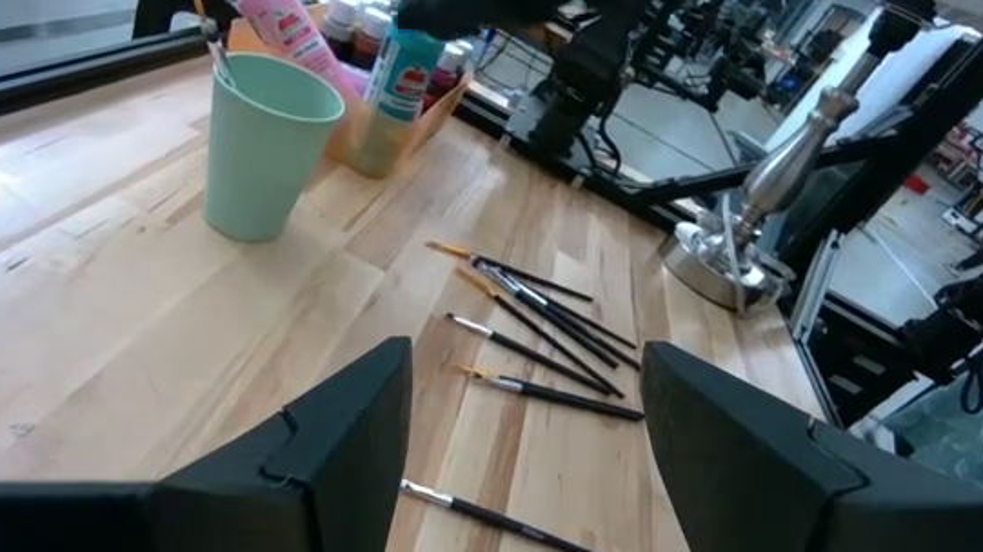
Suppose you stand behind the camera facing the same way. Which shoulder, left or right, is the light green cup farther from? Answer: right
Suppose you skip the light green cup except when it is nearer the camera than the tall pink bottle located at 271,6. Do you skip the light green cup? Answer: no
